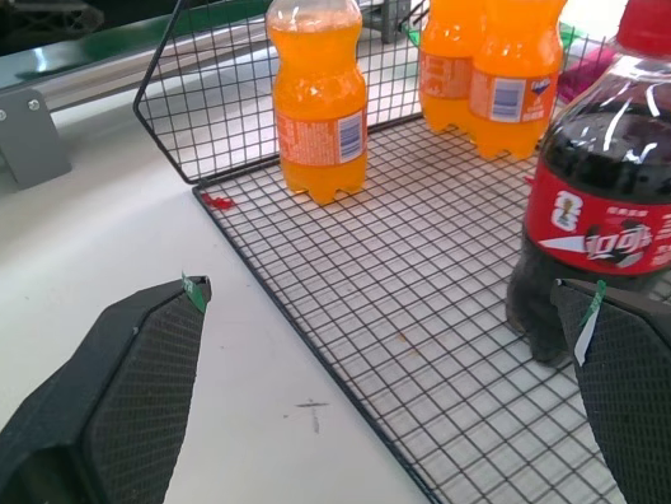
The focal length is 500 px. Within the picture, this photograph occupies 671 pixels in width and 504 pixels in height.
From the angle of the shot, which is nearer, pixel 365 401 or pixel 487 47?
pixel 365 401

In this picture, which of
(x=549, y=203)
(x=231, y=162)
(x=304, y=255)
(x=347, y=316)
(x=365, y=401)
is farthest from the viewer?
(x=231, y=162)

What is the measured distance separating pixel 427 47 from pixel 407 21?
0.882 ft

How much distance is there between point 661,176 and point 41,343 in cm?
29.9

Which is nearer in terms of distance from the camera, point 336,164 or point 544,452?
point 544,452

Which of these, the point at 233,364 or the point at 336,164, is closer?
the point at 233,364

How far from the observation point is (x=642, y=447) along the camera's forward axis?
0.07m

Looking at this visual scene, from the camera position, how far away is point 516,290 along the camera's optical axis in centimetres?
23.6

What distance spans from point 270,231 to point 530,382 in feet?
0.62

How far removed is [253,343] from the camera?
0.26m

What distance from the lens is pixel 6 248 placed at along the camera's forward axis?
335mm

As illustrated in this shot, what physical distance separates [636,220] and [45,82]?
1.324 feet

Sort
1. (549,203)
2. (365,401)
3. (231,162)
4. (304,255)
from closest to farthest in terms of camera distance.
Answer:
(549,203), (365,401), (304,255), (231,162)

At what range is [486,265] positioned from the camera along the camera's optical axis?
307 mm

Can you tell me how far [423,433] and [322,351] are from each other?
0.07 metres

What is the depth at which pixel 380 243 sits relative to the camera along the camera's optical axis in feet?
1.07

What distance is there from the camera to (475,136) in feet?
1.32

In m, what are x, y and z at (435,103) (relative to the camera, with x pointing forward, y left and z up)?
(0.426, -0.085, 0.125)

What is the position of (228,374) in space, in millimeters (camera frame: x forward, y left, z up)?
(248, 53, -61)

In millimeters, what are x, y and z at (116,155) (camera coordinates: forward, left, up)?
(431, 189, 82)

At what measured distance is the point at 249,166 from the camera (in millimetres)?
406

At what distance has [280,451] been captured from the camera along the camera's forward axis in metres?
0.21

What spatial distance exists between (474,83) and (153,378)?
14.09 inches
